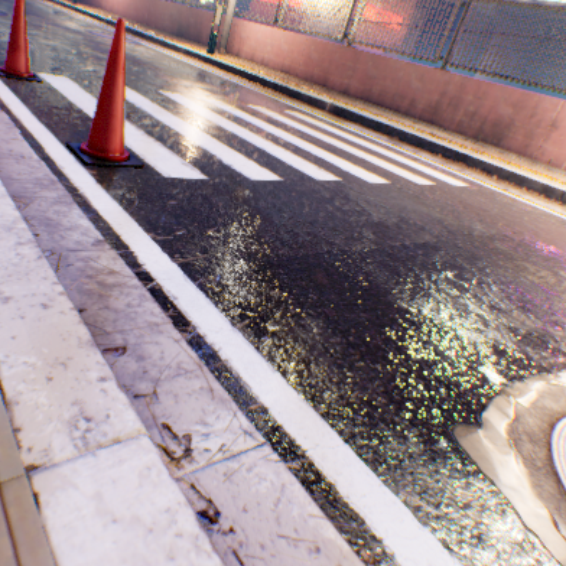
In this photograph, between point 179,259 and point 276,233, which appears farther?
point 276,233

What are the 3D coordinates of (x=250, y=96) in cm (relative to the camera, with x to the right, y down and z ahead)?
(-59, -331, 792)

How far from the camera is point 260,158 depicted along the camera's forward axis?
410 cm

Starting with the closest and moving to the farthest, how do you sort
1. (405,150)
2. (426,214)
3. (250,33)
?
(426,214) → (405,150) → (250,33)

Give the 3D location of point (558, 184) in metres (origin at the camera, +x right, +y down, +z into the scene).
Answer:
(3.57, -1.32, 6.34)

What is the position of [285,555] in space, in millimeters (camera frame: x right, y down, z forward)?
(-1, 570, 1021)

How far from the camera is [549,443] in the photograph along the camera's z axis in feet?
5.50

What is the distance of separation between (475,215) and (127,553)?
14.1ft

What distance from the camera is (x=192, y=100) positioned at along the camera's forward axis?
232 inches

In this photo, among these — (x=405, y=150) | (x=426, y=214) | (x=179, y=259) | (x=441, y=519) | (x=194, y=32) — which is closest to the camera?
(x=441, y=519)

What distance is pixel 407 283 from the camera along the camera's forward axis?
2533mm

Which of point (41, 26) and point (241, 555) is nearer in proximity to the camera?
point (241, 555)

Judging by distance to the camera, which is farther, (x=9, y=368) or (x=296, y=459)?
(x=296, y=459)

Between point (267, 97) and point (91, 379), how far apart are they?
27.2ft

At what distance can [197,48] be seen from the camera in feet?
42.2

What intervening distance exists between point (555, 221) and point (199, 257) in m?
4.48

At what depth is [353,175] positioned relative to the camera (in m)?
4.49

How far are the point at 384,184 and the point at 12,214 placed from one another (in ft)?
12.0

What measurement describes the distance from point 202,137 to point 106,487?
3825mm

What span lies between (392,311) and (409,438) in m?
0.80

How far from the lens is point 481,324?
7.73 ft

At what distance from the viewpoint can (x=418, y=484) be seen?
1.33 m

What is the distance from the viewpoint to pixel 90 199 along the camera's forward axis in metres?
2.30
